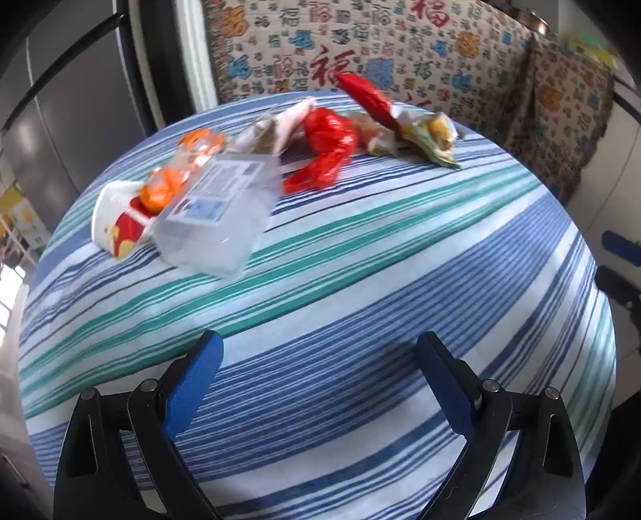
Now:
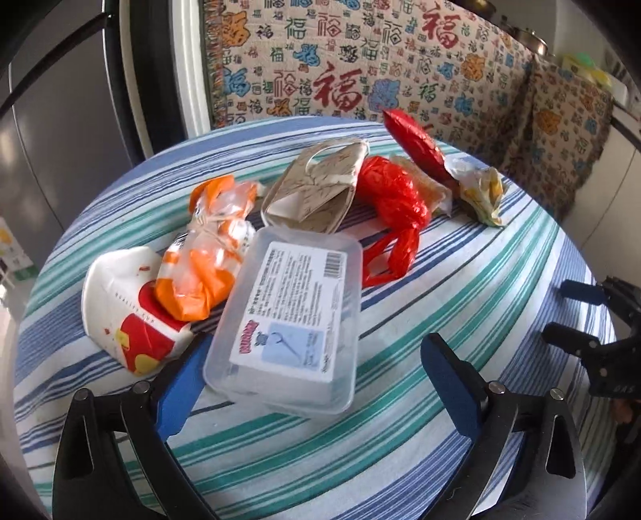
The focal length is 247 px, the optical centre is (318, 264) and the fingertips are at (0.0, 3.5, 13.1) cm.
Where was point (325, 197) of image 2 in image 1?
[262, 130]
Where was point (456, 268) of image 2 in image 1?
[386, 190]
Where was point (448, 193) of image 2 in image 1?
[388, 133]
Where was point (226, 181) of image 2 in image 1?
[201, 132]
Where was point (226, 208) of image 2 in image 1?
[197, 147]
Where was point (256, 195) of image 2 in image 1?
[224, 141]
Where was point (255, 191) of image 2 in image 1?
[224, 139]
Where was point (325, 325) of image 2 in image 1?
[228, 198]
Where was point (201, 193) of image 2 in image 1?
[182, 141]
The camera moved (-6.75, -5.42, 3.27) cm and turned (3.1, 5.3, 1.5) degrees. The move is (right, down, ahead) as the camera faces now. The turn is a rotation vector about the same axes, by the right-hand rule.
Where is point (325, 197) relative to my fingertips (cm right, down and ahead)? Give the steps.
Same point in image 1: (262, 130)
Lens distortion: too large to triangulate
Estimated depth ~ 13.8 cm
Right of the camera ~ 0.4 cm
Down from the camera ~ -3.9 cm
Offset = (right, down, depth) - fingertips = (0.4, -3.9, 13.8) - (0.0, 3.5, 13.1) = (0.4, -7.4, 0.7) cm
Would closing now pinch that exact spot? no
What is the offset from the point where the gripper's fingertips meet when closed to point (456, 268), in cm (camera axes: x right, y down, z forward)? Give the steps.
Same point in image 1: (386, 190)
Lens distortion: too large to triangulate
Estimated depth ~ 16.5 cm
Right of the camera ~ 10.4 cm
Down from the camera ~ 0.3 cm
Offset = (right, down, depth) - fingertips = (10.4, 0.3, 16.5) - (0.0, 3.5, 13.1) = (10.4, -3.2, 3.4) cm
Would closing now pinch that exact spot? no
